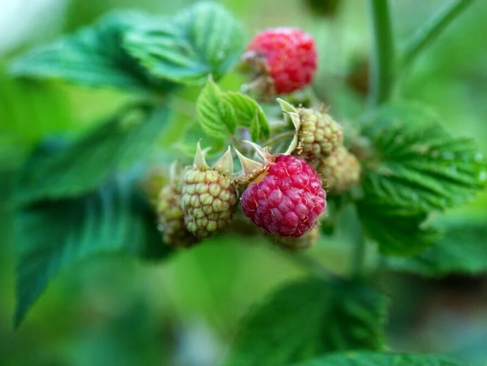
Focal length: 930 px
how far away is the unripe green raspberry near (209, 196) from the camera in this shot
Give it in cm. Roughly 18.3 cm.
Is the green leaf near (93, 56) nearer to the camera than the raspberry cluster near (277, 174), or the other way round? The raspberry cluster, by the look of it.
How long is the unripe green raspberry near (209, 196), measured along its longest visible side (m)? About 0.018 m, I think.
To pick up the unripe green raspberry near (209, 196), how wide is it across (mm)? I'd put it at 11 mm.
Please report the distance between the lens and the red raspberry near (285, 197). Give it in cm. Close to 17.9 cm.
